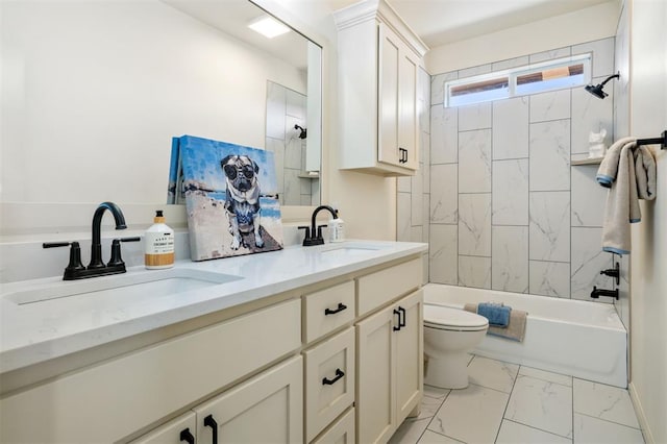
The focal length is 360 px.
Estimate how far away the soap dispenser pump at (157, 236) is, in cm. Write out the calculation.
Endpoints: (159, 209), (160, 268)
Physical size ≈ 18.2 cm
Size in the image = √((160 − 159)² + (268 − 209)²) = 59 px
Depth = focal length × physical size ÷ size in the image = 360 × 18.2 ÷ 59 = 111.1 cm
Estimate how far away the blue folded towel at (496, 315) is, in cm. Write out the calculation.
Endpoints: (476, 311), (510, 316)
Physical size ≈ 24.6 cm
Size in the image = √((510 − 476)² + (316 − 311)²) = 34 px
Depth = focal length × physical size ÷ size in the image = 360 × 24.6 ÷ 34 = 260.5 cm
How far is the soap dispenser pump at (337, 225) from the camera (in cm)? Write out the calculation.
Endpoints: (336, 209), (335, 241)
Physical size ≈ 17.8 cm
Size in the image = √((336 − 335)² + (241 − 209)²) = 32 px
Depth = focal length × physical size ÷ size in the image = 360 × 17.8 ÷ 32 = 200.2 cm
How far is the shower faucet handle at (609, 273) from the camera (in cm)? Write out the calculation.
Endpoints: (617, 262), (617, 285)
Physical size ≈ 16.1 cm
Size in the image = 285 − 262 = 23 px
Depth = focal length × physical size ÷ size in the image = 360 × 16.1 ÷ 23 = 252.0 cm
